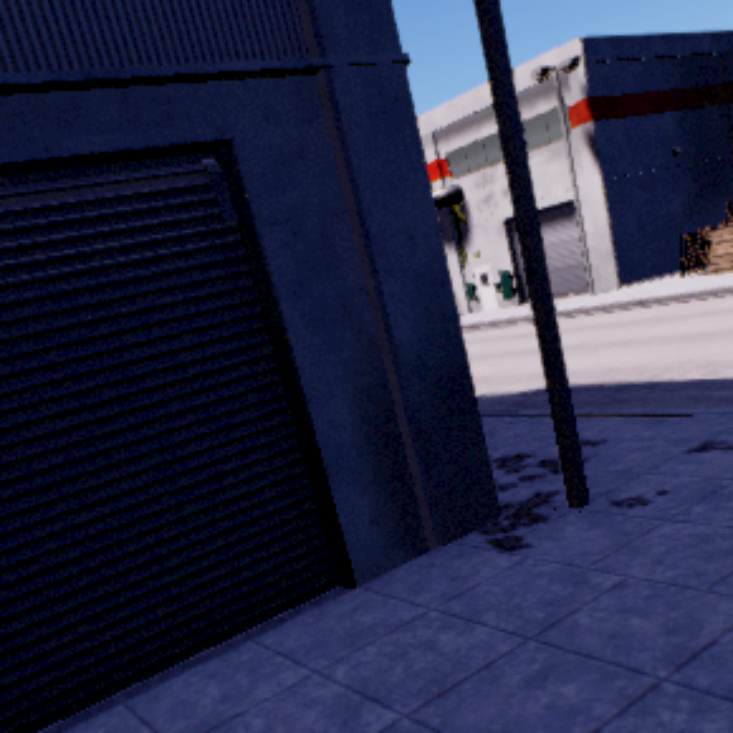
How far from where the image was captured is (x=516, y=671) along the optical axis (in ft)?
18.2

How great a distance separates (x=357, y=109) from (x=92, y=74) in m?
2.50

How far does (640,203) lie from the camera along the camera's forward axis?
40.6m

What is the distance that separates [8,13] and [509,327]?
3023cm

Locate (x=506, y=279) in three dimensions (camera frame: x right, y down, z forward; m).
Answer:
(7.78, -4.46, 45.24)

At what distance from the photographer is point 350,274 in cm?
848

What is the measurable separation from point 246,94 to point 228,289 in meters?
1.72

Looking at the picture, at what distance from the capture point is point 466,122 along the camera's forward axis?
45449 millimetres

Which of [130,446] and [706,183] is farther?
[706,183]

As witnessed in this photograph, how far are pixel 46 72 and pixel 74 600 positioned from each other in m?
4.24

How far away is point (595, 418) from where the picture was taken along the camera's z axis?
13.0 metres

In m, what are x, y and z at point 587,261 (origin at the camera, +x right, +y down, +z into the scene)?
(10.35, -4.62, 38.31)

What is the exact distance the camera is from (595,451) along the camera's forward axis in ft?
36.2

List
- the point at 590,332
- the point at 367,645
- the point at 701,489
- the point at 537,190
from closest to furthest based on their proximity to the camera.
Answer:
the point at 367,645
the point at 701,489
the point at 590,332
the point at 537,190

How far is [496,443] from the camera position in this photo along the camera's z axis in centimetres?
1298

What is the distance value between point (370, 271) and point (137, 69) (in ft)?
8.71

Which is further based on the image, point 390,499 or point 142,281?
point 390,499

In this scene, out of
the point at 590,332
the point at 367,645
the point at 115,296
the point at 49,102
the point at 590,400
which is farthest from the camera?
the point at 590,332

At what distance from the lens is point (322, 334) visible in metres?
8.26

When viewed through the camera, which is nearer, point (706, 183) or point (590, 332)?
point (590, 332)

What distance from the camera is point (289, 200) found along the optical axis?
26.8 feet

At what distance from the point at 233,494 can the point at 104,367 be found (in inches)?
65.8

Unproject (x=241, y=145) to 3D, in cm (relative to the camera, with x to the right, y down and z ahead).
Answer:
(-110, -193, 793)
